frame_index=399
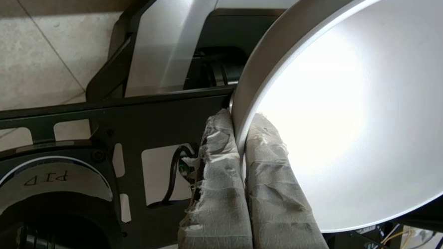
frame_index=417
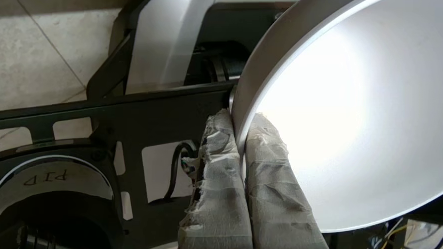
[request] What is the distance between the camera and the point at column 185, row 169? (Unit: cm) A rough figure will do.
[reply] ~32 centimeters
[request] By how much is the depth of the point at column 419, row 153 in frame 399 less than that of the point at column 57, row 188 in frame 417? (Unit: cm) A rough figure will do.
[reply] 6 centimeters
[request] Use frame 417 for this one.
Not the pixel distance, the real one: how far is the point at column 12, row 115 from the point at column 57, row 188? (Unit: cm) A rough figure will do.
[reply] ~9 centimeters
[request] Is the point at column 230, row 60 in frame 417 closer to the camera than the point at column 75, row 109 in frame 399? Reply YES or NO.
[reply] NO
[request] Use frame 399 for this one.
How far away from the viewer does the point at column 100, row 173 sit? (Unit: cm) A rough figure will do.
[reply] ~27 centimeters
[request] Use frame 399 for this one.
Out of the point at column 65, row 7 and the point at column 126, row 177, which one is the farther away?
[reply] The point at column 65, row 7
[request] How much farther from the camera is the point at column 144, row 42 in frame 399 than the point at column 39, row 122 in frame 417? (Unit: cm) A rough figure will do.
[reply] 21 centimeters
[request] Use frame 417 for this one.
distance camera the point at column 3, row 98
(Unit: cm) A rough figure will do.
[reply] ~63 centimeters
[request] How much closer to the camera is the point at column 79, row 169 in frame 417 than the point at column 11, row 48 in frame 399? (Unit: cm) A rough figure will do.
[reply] 36 centimeters
